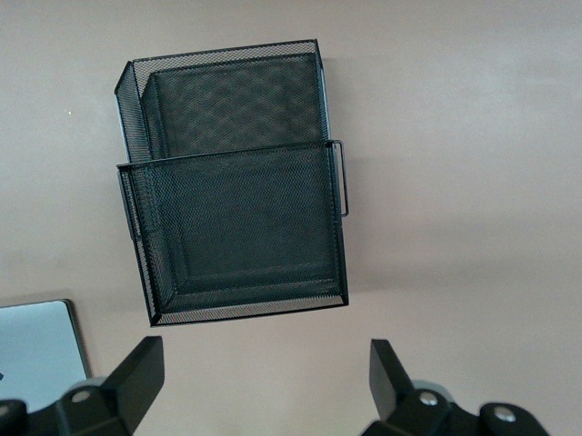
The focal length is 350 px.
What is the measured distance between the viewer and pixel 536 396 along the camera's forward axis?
0.627m

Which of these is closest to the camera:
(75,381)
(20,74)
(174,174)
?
(174,174)

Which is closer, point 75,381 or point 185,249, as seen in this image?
point 185,249

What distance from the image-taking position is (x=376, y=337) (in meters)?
0.604

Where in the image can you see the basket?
(236, 182)

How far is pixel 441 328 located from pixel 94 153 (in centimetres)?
63.7

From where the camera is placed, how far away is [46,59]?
517mm

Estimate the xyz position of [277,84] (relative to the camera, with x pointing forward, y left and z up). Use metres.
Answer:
(0.526, 0.023, 0.203)

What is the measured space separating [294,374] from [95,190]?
0.453m

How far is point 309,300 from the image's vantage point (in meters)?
0.446

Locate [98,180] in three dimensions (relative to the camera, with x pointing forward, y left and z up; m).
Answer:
(0.550, 0.306, 0.062)

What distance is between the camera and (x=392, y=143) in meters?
0.544

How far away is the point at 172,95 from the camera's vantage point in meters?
0.527

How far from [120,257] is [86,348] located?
0.179m

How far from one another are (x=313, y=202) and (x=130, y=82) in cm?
30.0

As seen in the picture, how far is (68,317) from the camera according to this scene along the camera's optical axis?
58.3 centimetres

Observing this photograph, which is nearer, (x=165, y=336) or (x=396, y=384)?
(x=396, y=384)

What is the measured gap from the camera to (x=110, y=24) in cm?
51.0
